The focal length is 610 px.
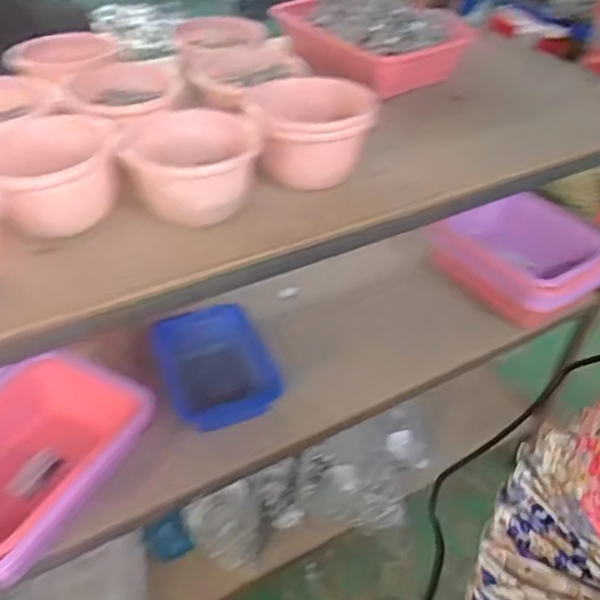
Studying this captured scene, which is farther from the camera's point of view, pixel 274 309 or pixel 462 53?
pixel 274 309

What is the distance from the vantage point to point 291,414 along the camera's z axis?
3.135 ft

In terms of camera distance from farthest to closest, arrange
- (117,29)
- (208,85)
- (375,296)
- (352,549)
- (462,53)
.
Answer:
(117,29), (352,549), (375,296), (462,53), (208,85)

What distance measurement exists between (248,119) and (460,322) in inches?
25.70

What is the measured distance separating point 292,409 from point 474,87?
607mm

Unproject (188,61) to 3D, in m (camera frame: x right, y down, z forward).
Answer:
(-0.171, -0.366, 0.939)

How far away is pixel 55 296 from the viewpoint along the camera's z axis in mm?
674

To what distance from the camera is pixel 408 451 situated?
1372mm

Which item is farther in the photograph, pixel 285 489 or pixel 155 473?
pixel 285 489

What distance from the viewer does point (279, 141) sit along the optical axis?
0.706 m

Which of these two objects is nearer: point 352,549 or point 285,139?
point 285,139

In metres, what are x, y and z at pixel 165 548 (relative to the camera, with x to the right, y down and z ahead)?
(-0.251, 0.463, 1.138)

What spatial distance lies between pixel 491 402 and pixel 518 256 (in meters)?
0.408

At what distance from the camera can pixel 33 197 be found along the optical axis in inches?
24.31

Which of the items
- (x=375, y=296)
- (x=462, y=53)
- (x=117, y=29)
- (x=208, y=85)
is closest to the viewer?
(x=208, y=85)

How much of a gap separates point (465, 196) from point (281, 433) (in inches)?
17.03

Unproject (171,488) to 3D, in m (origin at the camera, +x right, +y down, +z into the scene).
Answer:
(-0.177, 0.259, 0.839)

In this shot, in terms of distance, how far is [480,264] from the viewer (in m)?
1.123

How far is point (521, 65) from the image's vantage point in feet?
3.423

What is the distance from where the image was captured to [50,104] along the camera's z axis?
0.757 m

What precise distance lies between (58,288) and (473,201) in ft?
1.738

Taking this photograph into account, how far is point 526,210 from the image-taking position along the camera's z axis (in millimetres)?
1261

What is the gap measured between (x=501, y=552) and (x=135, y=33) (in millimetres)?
2034
